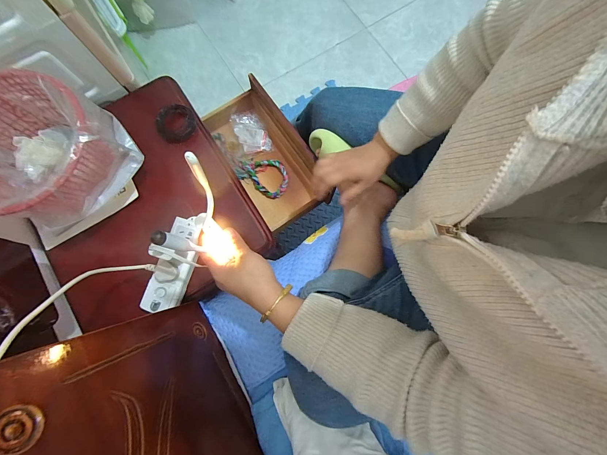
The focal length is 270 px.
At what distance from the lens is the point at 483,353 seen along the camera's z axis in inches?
8.30

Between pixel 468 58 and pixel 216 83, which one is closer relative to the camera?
pixel 468 58

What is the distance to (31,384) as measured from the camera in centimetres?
23.4

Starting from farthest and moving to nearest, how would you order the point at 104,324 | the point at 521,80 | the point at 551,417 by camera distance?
the point at 104,324 → the point at 521,80 → the point at 551,417

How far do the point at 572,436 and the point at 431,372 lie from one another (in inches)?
5.46

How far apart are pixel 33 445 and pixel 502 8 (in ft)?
1.89

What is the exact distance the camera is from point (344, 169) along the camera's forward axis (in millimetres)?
441

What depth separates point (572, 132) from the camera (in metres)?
0.14

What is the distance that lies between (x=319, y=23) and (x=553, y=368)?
1.38m

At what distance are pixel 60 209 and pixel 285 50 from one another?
1038mm

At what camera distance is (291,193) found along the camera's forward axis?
2.341 ft

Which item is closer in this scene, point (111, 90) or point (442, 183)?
point (442, 183)

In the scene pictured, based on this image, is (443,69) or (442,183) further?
(443,69)

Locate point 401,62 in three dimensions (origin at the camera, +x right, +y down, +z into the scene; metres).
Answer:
(0.408, -0.684, 1.132)

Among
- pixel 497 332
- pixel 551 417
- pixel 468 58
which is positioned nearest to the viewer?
pixel 551 417

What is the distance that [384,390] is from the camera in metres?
0.28

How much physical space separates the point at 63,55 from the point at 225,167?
326 millimetres

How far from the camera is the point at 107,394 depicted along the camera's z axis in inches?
11.23

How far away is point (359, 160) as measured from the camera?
1.465 feet

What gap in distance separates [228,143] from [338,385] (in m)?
0.64

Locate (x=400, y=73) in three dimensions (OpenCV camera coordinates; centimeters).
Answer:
(39.3, -62.5, 110.8)

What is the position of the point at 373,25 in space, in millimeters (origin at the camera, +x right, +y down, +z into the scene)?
(298, -865, 1164)

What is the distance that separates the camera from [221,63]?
1100 mm
